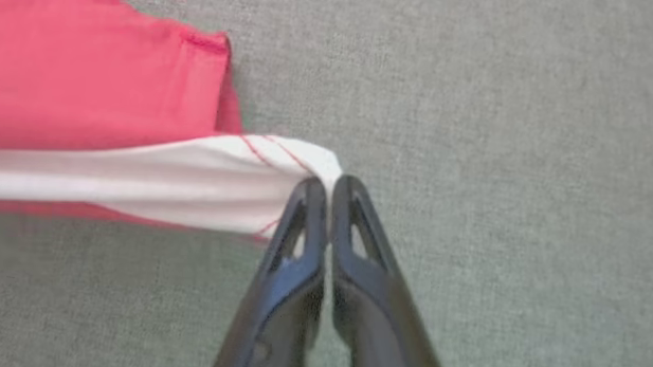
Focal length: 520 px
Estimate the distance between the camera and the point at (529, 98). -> Depth: 8.7 inches.
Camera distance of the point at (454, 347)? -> 7.4 inches.
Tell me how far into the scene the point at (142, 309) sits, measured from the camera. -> About 7.3 inches.
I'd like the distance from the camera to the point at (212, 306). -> Somewhere near 7.4 inches.
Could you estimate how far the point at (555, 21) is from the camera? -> About 9.3 inches.
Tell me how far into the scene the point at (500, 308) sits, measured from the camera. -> 7.6 inches, roughly.
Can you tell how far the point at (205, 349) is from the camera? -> Looks like 7.3 inches.
